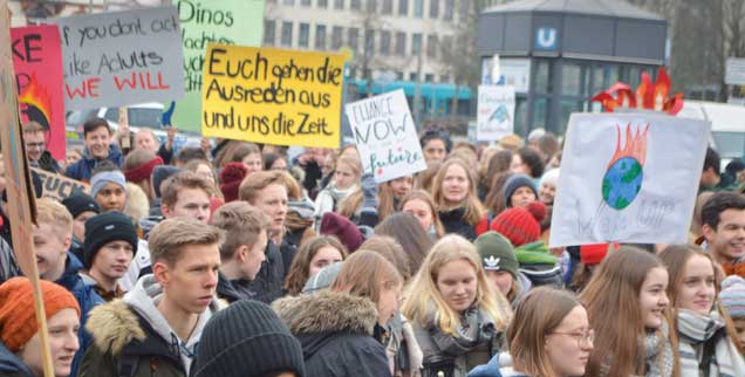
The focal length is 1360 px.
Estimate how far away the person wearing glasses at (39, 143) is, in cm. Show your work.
Opposite edges: (33, 120), (52, 172)
Actual size ≈ 39.7 cm
Apparent size = √((52 - 33)² + (172 - 120)²) = 55 px
Distance = focal length × actual size / apparent size = 1360 × 39.7 / 55 = 981.7 cm
